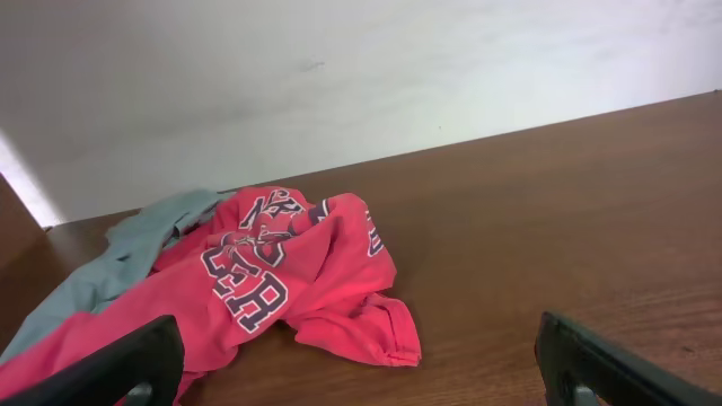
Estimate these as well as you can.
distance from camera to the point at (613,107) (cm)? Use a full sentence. The picture puts the point at (613,107) at a depth of 60.2 centimeters.
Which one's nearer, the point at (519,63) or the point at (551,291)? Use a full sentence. Comparing how far the point at (519,63) and the point at (551,291) are from the camera, the nearer is the point at (551,291).
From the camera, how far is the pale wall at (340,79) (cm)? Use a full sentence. The range from the camera to the pale wall at (340,79) is 56.1 centimeters.
